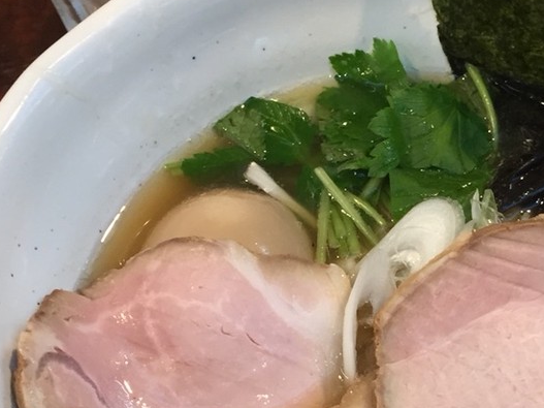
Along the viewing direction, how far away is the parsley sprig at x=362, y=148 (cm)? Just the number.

31

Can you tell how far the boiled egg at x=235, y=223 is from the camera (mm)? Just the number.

301

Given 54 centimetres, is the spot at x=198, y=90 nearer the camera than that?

Yes

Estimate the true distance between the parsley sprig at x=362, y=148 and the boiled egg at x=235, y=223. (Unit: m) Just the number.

0.04

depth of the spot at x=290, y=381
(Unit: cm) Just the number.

28

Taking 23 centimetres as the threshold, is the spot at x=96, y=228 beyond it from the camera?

Yes

